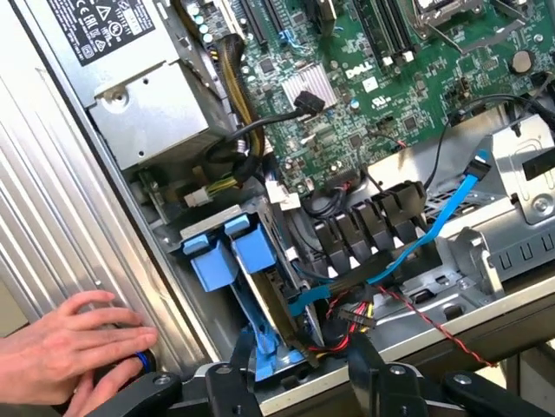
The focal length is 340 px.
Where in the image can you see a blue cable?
(434, 226)

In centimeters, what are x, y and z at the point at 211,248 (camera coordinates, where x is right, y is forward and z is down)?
(-4.6, 23.7, 2.5)

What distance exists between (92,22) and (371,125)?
0.853 ft

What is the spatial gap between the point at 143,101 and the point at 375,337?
0.24 meters

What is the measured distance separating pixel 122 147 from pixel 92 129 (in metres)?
0.02

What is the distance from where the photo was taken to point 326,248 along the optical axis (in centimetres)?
29.7

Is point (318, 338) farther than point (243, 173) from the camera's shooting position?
No

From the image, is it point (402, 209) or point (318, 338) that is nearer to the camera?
point (318, 338)

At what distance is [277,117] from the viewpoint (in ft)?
0.89

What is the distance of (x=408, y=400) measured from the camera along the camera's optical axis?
0.274ft

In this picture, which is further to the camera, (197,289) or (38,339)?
(38,339)

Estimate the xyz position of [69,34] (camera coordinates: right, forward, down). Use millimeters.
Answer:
(-122, 199, -105)

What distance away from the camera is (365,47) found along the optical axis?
0.34 meters

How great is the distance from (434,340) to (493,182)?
15.3 centimetres

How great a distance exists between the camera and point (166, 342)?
1.373 ft

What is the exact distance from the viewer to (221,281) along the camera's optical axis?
237 mm

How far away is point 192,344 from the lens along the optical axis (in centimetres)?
41.8

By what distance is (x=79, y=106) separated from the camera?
8.04 inches
